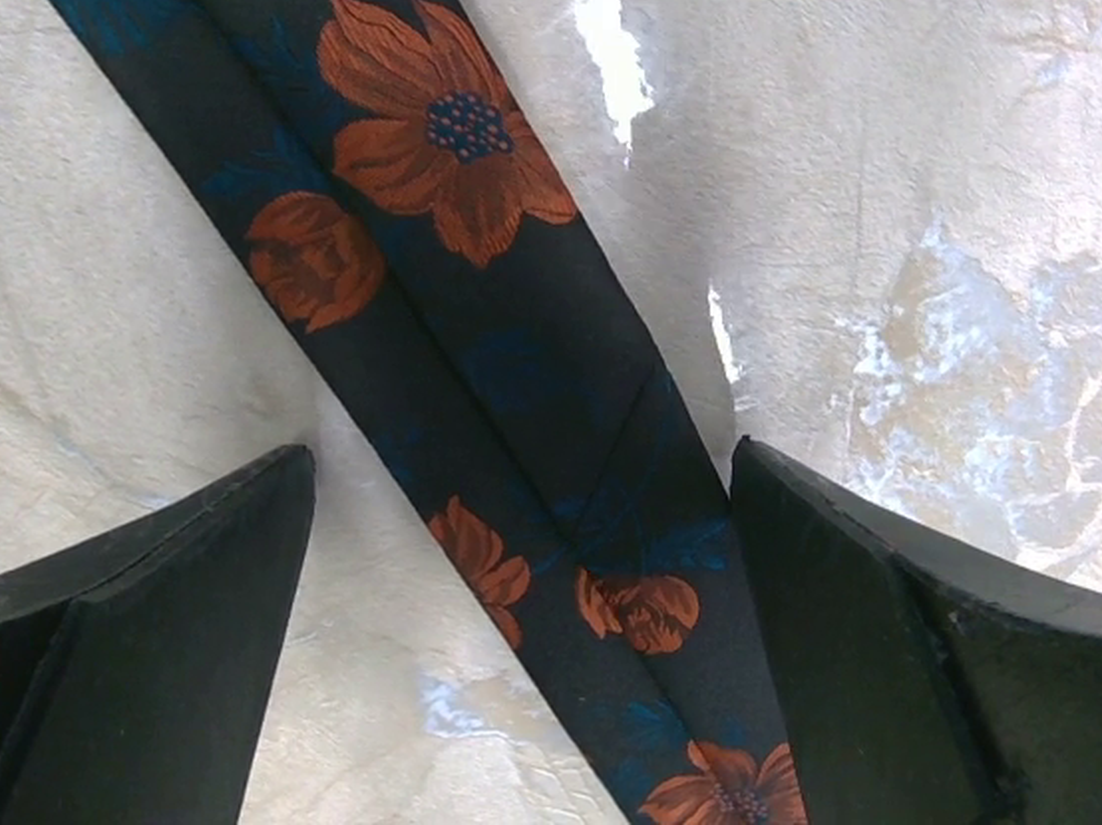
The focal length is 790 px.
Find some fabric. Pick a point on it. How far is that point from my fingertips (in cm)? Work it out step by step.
Where the fingertips would meet: at (515, 454), depth ≈ 14.9 cm
Fabric: at (275, 20), depth ≈ 11.8 cm
Forward = object depth - fingertip depth = 11.8 - 14.9 = -3.1 cm
Right of the fingertips ≈ -3.6 cm
Down from the fingertips ≈ -6.9 cm
Distance = √(forward² + right² + down²) = √((-3.1)² + (-3.6)² + (-6.9)²) = 8.4 cm
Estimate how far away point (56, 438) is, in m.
0.148
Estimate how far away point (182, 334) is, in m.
0.141
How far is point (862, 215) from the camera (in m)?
0.139
